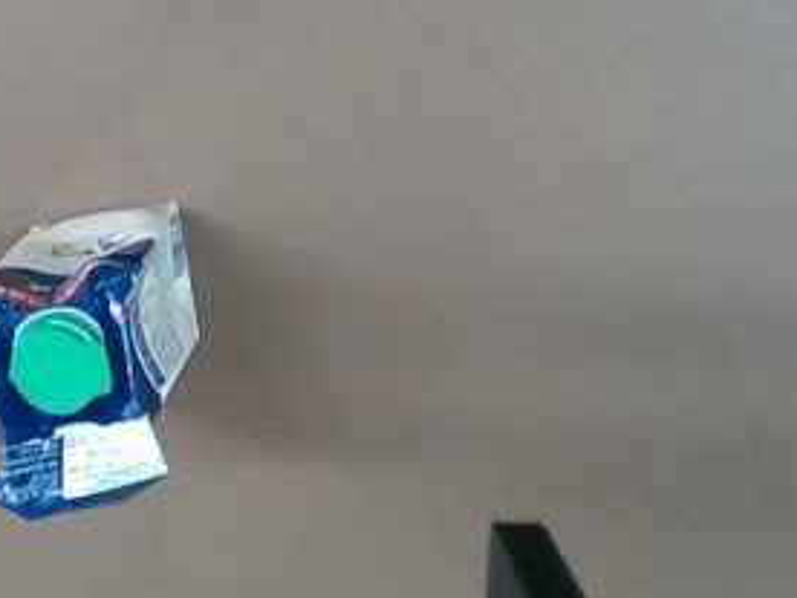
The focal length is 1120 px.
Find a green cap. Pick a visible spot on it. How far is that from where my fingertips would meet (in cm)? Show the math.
Where the fingertips would meet: at (170, 550), depth ≈ 16.4 cm
Green cap: at (59, 371), depth ≈ 35.3 cm
Forward = object depth − fingertip depth = 35.3 − 16.4 = 18.9 cm
Right of the fingertips ≈ -4.8 cm
Down from the fingertips ≈ 1.2 cm
Total distance = √(forward² + right² + down²) = √(18.9² + (-4.8)² + 1.2²) = 19.5 cm
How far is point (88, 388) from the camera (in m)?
0.354
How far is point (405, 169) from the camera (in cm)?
55.2
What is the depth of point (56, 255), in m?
0.453
